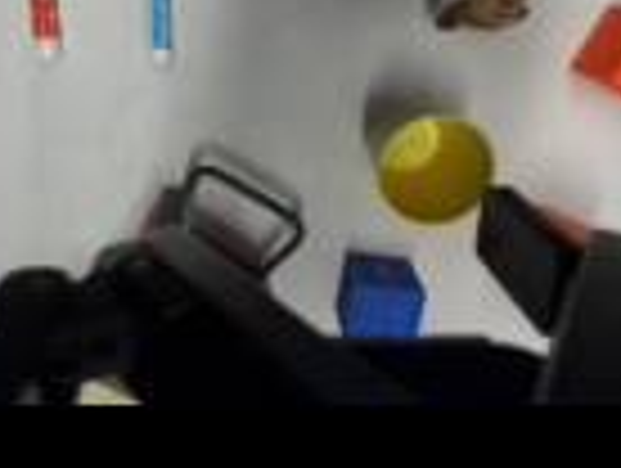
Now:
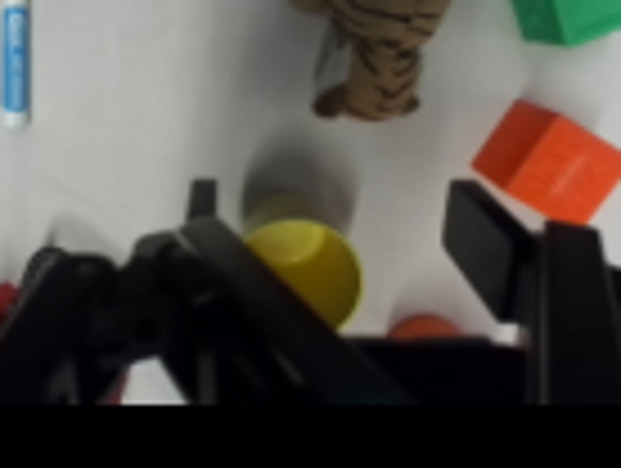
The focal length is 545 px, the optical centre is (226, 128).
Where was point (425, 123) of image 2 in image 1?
[532, 30]
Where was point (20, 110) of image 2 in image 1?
[166, 48]
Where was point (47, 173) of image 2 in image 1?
[189, 104]
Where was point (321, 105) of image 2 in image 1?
[443, 19]
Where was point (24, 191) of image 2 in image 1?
[169, 122]
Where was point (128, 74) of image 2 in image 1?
[259, 9]
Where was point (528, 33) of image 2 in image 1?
out of view
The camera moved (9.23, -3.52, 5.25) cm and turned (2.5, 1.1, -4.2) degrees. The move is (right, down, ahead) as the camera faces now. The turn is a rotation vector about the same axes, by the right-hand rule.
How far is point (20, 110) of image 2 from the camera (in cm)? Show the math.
Same point in image 1: (166, 48)
Lens distortion: small
With the camera's turn undone = (166, 48) rotated by (-2.5, -1.1, 4.2) degrees = (161, 67)
Parallax in x = 161 - 20 = 141 px
Pixels from centre = 161 - 226 = -65 px
Depth = (focal length * move right - pixels from centre * move ahead) / parallax = (545 * 9.23 - (-65) * 5.25) / 141 = (5030.35 - (-341.25)) / 141 = 5371.6 / 141 = 38.1 cm
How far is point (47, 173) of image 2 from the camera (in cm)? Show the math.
Same point in image 1: (189, 104)
Lens distortion: small
With the camera's turn undone = (189, 104) rotated by (-2.5, -1.1, 4.2) degrees = (180, 125)
Parallax in x = 180 - 47 = 133 px
Pixels from centre = 180 - 226 = -46 px
Depth = (focal length * move right - pixels from centre * move ahead) / parallax = (545 * 9.23 - (-46) * 5.25) / 133 = (5030.35 - (-241.5)) / 133 = 5271.85 / 133 = 39.6 cm
